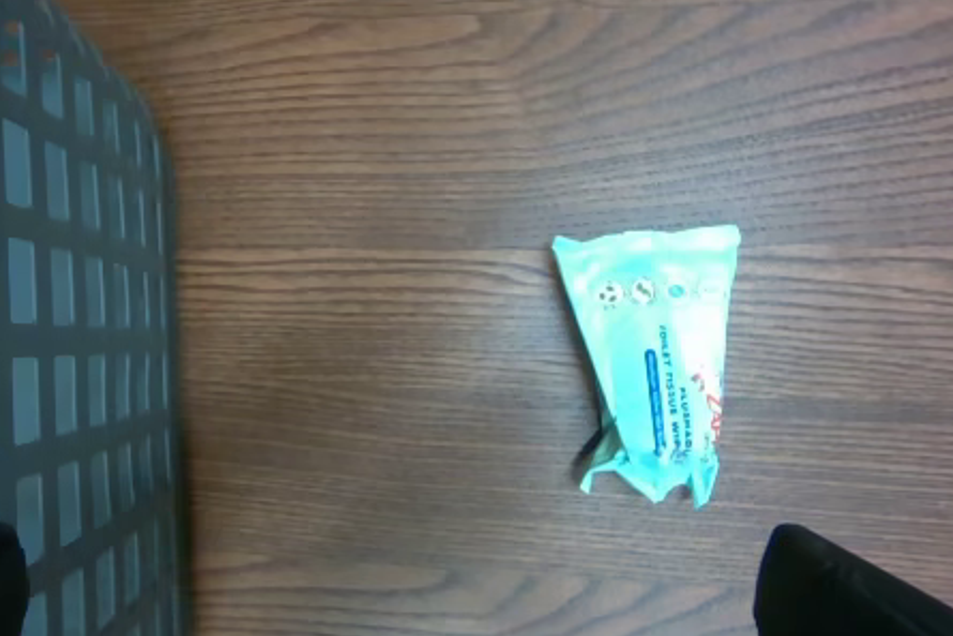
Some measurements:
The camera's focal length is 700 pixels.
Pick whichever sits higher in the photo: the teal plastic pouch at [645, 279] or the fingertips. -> In the photo, the teal plastic pouch at [645, 279] appears higher than the fingertips.
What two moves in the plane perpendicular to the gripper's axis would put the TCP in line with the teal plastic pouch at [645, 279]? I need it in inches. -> You'd move 4.9 inches right and 2.2 inches down.
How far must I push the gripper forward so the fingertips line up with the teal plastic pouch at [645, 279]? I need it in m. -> Still 0.231 metres.
